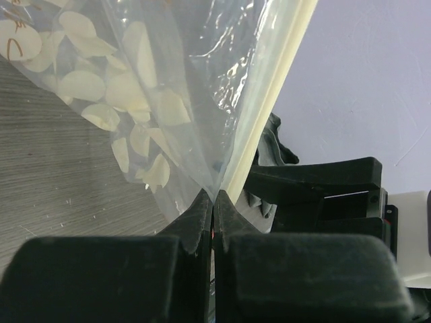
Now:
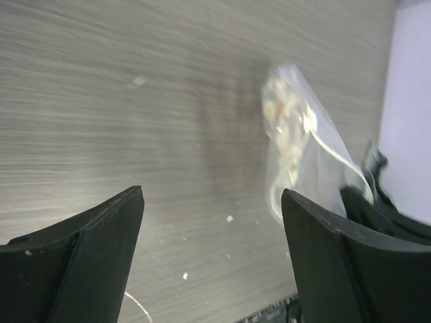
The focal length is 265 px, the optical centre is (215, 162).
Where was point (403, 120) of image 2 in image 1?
[283, 82]
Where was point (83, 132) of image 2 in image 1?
out of view
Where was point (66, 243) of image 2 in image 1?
on the gripper
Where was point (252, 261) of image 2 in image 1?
hidden
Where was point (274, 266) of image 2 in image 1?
hidden
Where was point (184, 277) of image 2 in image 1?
hidden
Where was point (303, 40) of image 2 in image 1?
out of view
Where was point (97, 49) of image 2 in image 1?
out of view
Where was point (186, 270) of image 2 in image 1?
hidden
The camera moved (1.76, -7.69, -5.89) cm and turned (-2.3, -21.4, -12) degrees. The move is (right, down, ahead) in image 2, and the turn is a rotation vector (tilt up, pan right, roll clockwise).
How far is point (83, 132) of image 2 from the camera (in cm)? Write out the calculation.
In image 1: out of view, so can't triangulate
Estimated depth ~ 27.7 cm
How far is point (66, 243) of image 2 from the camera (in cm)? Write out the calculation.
In image 1: it moves with the camera, so can't triangulate
Estimated depth ~ 7.3 cm
